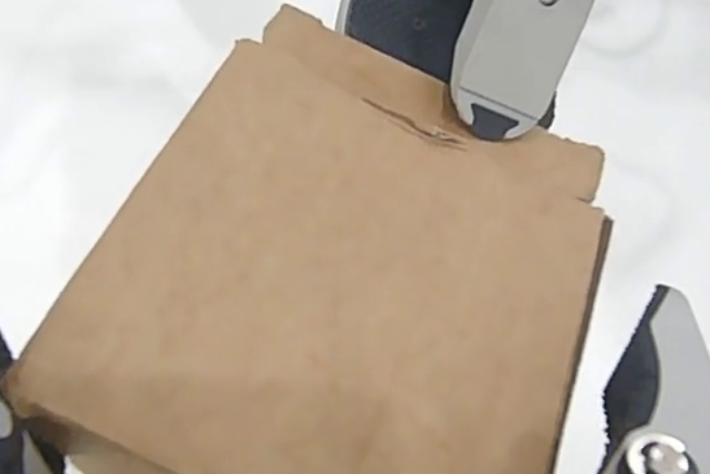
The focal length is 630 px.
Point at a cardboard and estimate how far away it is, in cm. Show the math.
Pixel: (318, 340)
Endpoints: (118, 211), (564, 416)
Span in the image = √((564 - 118)² + (416 - 211)²) = 491 px
Actual span ≈ 8.3 cm
Distance = focal length × actual span / span in the image = 630 × 8.3 / 491 = 10.6 cm
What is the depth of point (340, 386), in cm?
9.7
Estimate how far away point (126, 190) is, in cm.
19.6
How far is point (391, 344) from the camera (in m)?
0.103
